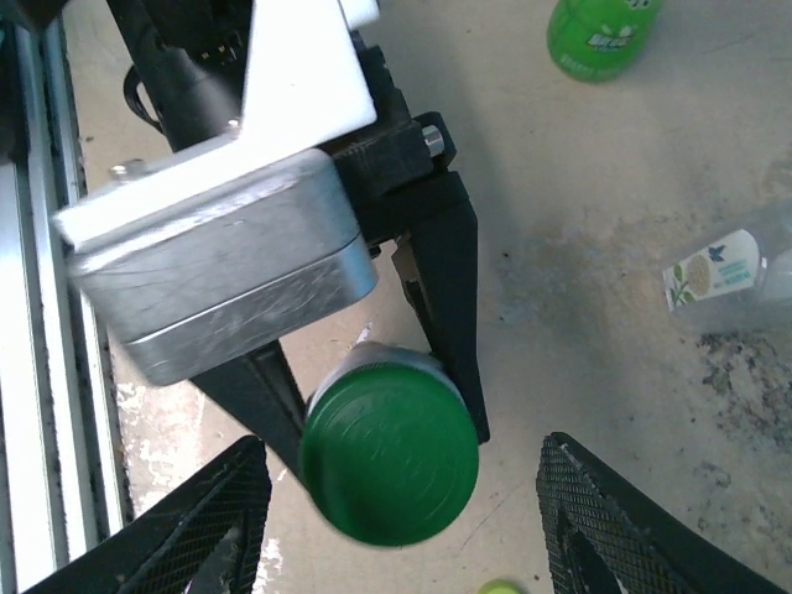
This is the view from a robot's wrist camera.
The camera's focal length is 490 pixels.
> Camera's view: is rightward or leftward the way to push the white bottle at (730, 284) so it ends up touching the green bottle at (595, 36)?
leftward
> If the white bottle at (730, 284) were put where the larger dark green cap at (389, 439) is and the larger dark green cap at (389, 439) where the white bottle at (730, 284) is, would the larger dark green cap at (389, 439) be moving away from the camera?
yes
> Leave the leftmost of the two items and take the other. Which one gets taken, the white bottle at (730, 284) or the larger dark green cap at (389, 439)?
the white bottle
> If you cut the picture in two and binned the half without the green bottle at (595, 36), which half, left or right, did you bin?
left
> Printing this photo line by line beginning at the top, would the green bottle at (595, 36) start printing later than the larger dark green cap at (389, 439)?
no
